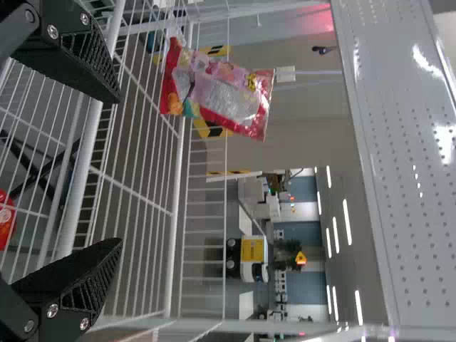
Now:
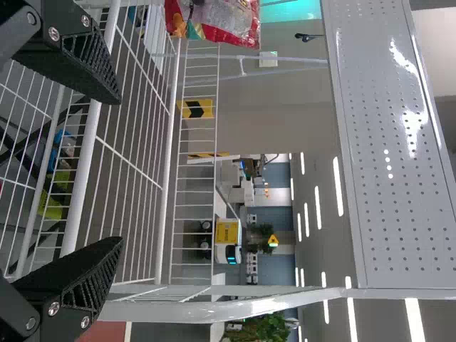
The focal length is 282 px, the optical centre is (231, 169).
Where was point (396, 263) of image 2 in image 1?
[433, 297]
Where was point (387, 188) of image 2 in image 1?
[417, 208]
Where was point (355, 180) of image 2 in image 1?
[378, 199]
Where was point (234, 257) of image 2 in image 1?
[260, 275]
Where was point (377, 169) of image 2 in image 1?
[404, 186]
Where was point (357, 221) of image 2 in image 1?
[383, 247]
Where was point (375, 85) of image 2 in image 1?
[397, 94]
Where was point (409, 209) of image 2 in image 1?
[445, 232]
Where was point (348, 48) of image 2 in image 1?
[364, 58]
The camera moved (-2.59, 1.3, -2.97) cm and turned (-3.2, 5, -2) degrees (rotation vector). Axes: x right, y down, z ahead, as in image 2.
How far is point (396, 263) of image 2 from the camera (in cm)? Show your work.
In image 1: (433, 297)
Lens distortion: small
With the camera's turn undone = (433, 297) rotated by (3.2, -5, 2) degrees = (390, 278)
Shift in y = 278 − 263 = 15 px
Pixels from centre = 278 − 169 = 109 px
Depth = (focal length × move down − pixels from centre × move ahead) / shift = (282 × 1.3 − 109 × (-2.97)) / 15 = (366.6 − (-323.73)) / 15 = 690.33 / 15 = 46.0 cm
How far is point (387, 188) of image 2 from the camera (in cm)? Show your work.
In image 1: (417, 208)
Lens distortion: small
With the camera's turn undone = (417, 208) rotated by (3.2, -5, 2) degrees = (381, 196)
Shift in y = 196 − 188 = 8 px, too small to triangulate
Depth ≈ 50.6 cm
